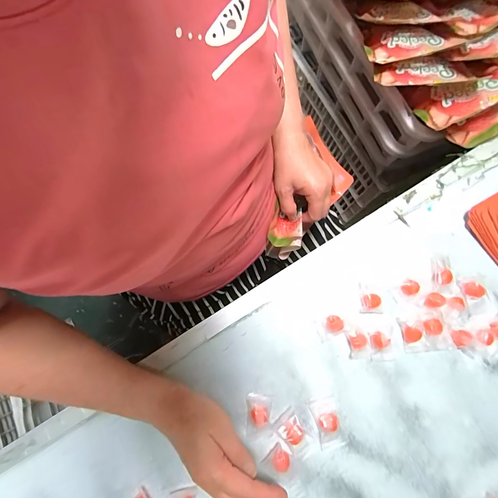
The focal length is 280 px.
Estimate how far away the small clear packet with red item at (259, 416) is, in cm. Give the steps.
Endpoints: (250, 393), (251, 437)
Actual span ~ 5.4 cm
Apparent span = sqrt((251 - 250)**2 + (437 - 393)**2) = 44 px
Distance from the camera = focal length * actual span / apparent span = 280 * 5.4 / 44 = 34.4 cm
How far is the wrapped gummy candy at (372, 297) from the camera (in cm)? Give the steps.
Endpoints: (370, 282), (370, 312)
Actual span ~ 4.0 cm
Apparent span = 312 - 282 = 30 px
Distance from the camera = focal length * actual span / apparent span = 280 * 4.0 / 30 = 37.3 cm
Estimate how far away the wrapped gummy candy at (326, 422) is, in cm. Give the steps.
Endpoints: (320, 398), (332, 448)
Actual span ~ 6.3 cm
Apparent span = sqrt((332 - 320)**2 + (448 - 398)**2) = 51 px
Distance from the camera = focal length * actual span / apparent span = 280 * 6.3 / 51 = 34.6 cm
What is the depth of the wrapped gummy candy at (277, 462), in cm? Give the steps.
Endpoints: (277, 442), (277, 482)
Actual span ~ 4.7 cm
Apparent span = 482 - 442 = 40 px
Distance from the camera = focal length * actual span / apparent span = 280 * 4.7 / 40 = 32.9 cm
